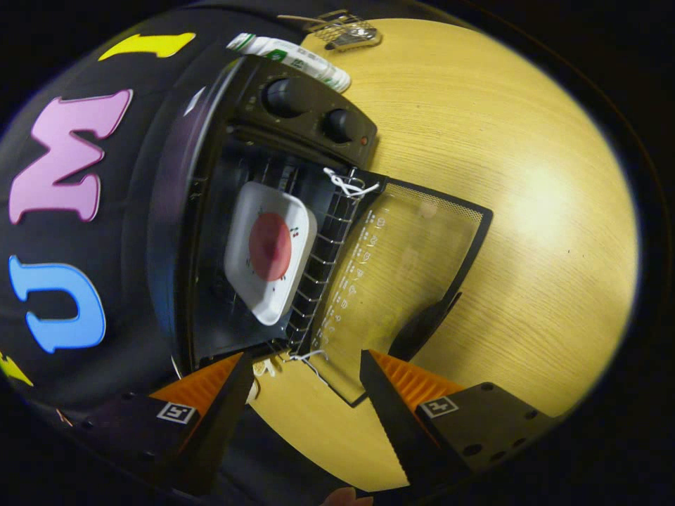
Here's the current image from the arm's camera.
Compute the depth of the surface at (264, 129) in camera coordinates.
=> 136 millimeters
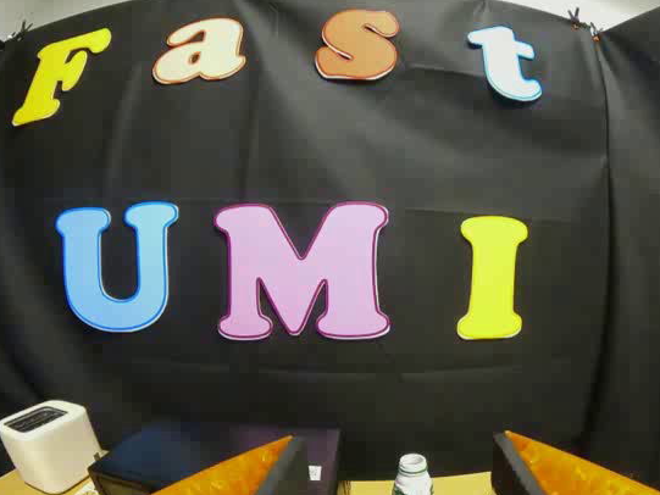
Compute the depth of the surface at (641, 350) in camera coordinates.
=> 642 millimeters
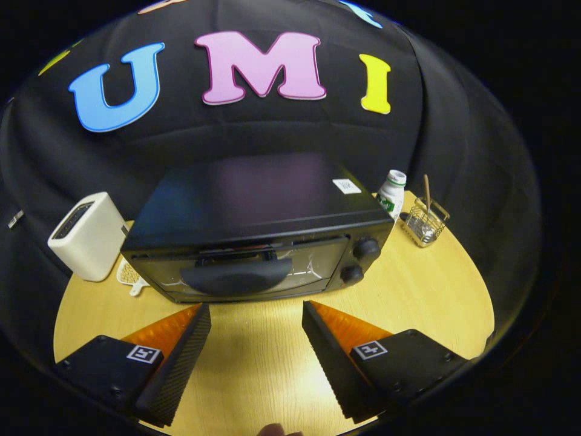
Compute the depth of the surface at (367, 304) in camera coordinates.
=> 275 millimeters
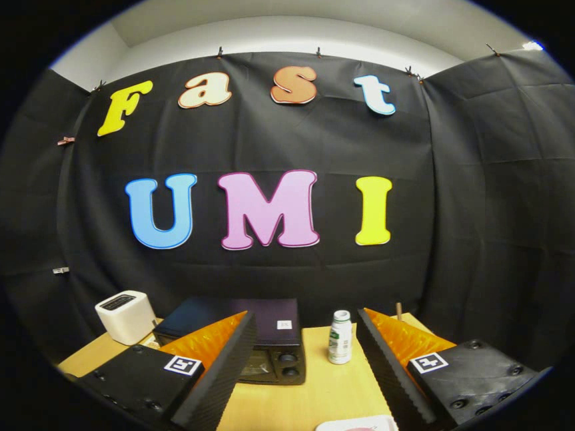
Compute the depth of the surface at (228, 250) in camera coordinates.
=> 740 millimeters
